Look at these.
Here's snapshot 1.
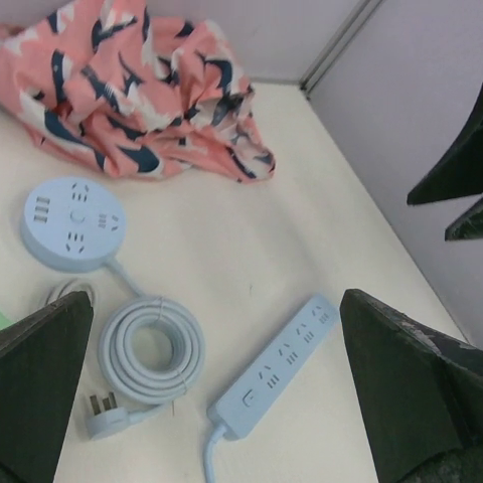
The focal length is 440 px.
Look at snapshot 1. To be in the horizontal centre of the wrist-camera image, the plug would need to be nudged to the right.
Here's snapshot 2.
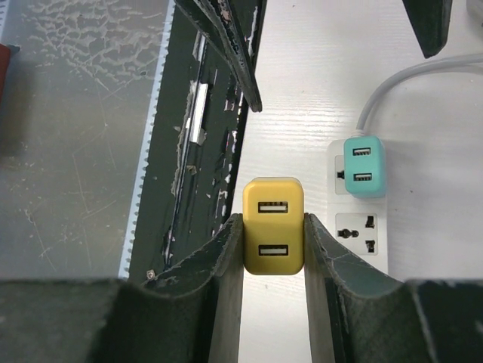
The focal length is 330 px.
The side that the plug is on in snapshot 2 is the right.
